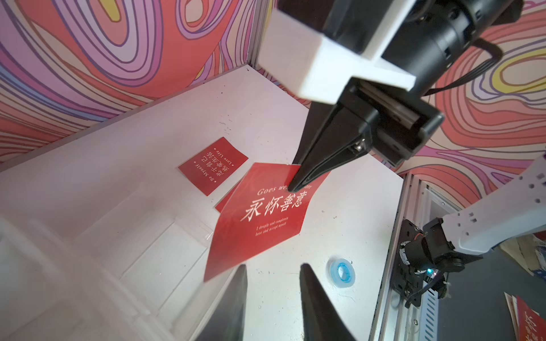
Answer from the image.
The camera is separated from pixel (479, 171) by 567 mm.
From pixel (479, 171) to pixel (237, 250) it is 760 mm.
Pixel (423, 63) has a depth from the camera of 132 mm.
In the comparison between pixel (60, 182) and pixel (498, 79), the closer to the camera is pixel (60, 182).
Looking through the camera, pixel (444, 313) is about 436 mm away.
